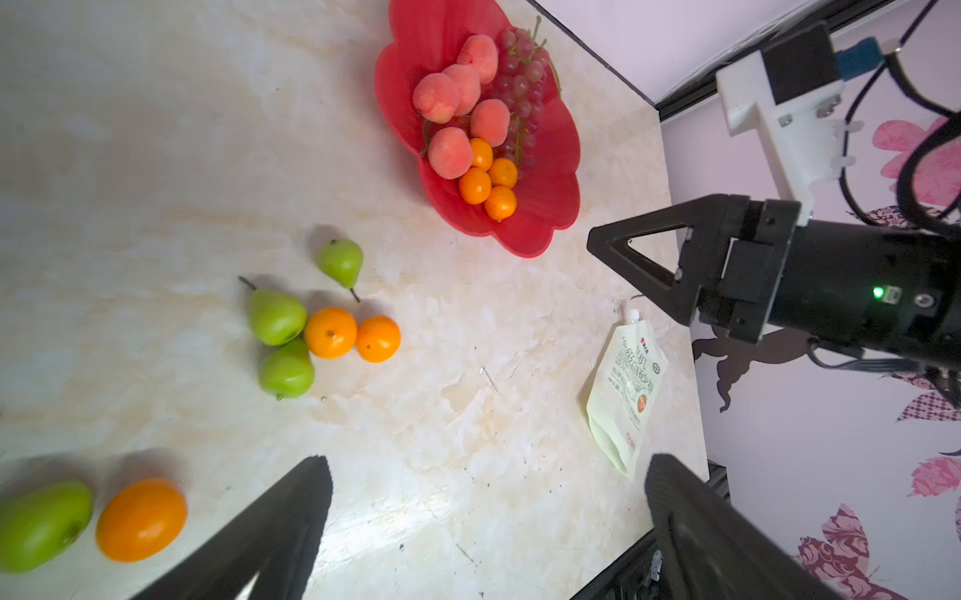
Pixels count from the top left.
With the camera's rightward direction counted as positive, is the sideways correction the gripper needs to line up with the pear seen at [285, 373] negative or positive?
negative
Which way should the camera turn, left or right, for the pear to leave the frame before whatever is at the centre of the current view does?
right
If I draw an arrow from the gripper to the orange seen at [141, 521], does it point left or right?
left
If the photo were read like a map with north at the top, which of the orange seen at [141, 521] or the pear would be further south?
the orange
